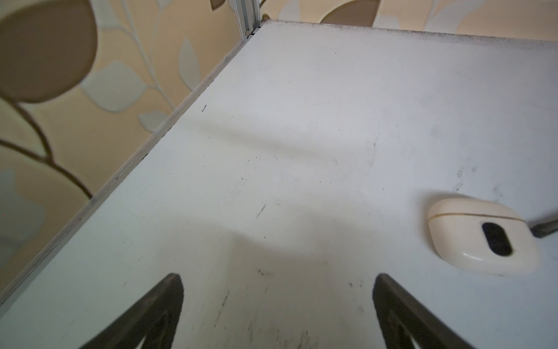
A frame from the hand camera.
**Question:** Tell me how to nudge the arm so it's aiming right at the small cream case at (483,238). Answer in millimetres. A rough figure will do. Digits only. Count right and down as positive.
**Answer:** [+126, -2]

**Question:** depth of the small cream case at (483,238)
Answer in millimetres. A rough figure will do. Digits only.
**Answer:** 118

